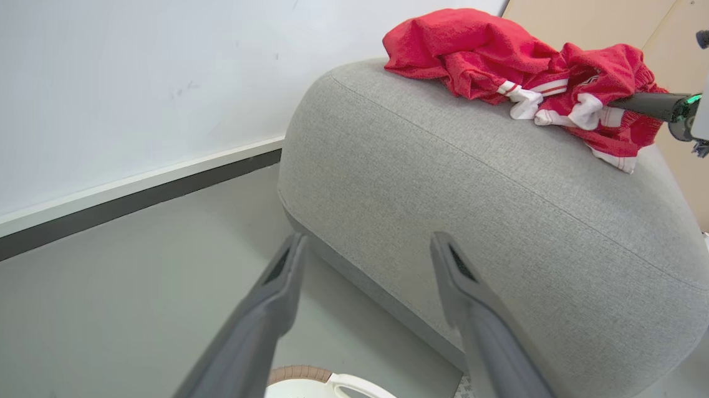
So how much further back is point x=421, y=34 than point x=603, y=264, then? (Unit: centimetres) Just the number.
10.1
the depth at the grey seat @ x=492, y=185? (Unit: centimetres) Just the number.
31.5
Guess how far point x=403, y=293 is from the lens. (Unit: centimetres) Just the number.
40.1
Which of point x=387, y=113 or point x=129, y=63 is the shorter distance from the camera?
point x=387, y=113
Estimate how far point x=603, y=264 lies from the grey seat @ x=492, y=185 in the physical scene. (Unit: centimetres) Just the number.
12.7
